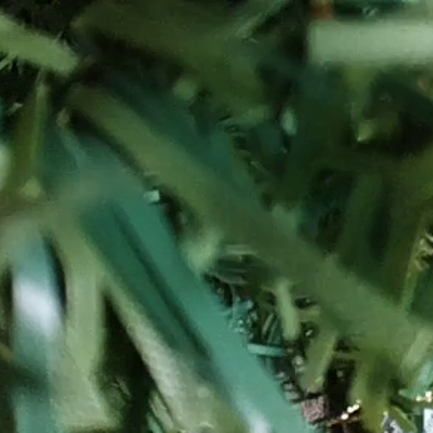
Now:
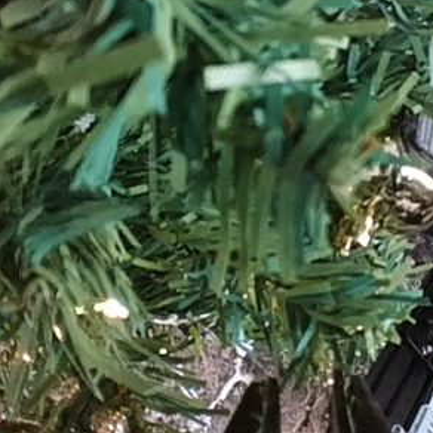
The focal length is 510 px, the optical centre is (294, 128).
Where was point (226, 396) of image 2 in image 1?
hidden
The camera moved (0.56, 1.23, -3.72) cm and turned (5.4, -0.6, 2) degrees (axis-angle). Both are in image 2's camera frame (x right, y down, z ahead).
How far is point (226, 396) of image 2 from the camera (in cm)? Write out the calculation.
In image 1: hidden, so can't triangulate
Depth ≈ 36.5 cm
